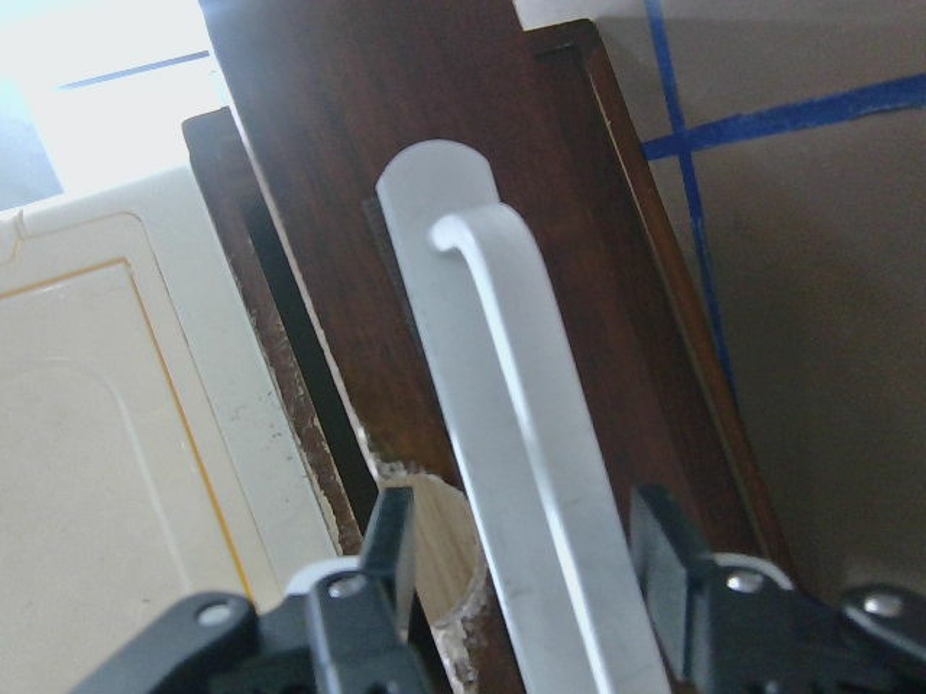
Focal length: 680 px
Operator: Is the white handle at a distance of less than 3 cm from the tips of the gripper fingers? Answer in JSON.
Robot: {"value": true}
